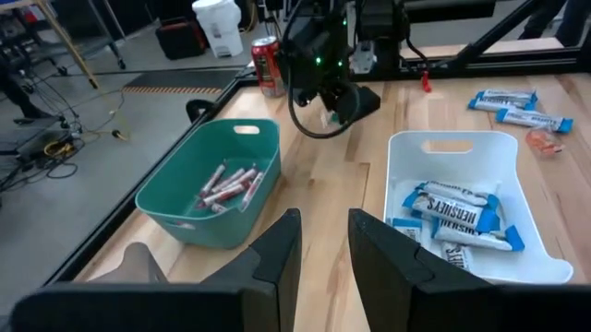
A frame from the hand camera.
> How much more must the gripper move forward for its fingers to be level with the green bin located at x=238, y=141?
Ignoring sideways offset, the green bin is ahead of the fingertips along the gripper's axis by 15.6in.
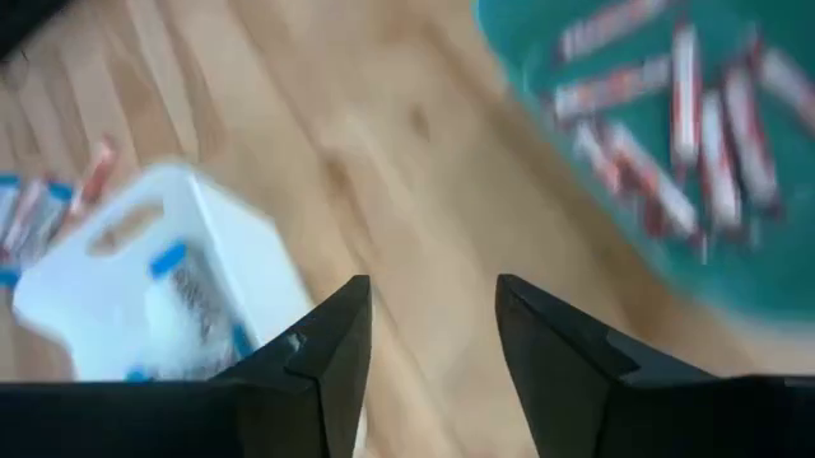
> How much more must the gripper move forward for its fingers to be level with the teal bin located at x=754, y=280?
Ignoring sideways offset, the teal bin is ahead of the fingertips along the gripper's axis by 2.9in.
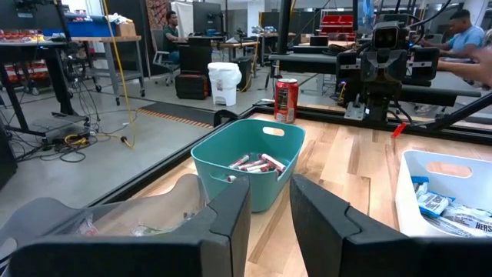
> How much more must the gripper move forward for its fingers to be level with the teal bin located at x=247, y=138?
Ignoring sideways offset, the teal bin is ahead of the fingertips along the gripper's axis by 15.8in.
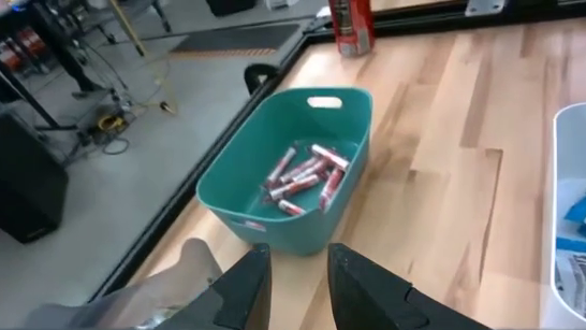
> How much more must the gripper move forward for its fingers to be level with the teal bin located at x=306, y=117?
Ignoring sideways offset, the teal bin located at x=306, y=117 is ahead of the fingertips along the gripper's axis by 14.8in.
